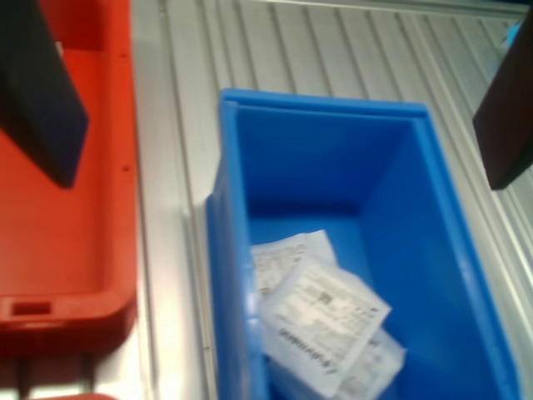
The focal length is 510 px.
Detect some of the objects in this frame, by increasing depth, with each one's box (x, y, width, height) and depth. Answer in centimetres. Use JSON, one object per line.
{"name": "white packet", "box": [261, 254, 130, 144], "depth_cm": 33.4}
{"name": "white packet", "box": [334, 329, 72, 71], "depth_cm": 36.0}
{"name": "red plastic bin", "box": [0, 0, 137, 357], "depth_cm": 36.8}
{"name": "white packet", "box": [251, 230, 85, 69], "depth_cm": 37.9}
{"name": "blue plastic bin", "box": [207, 90, 313, 310], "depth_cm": 41.1}

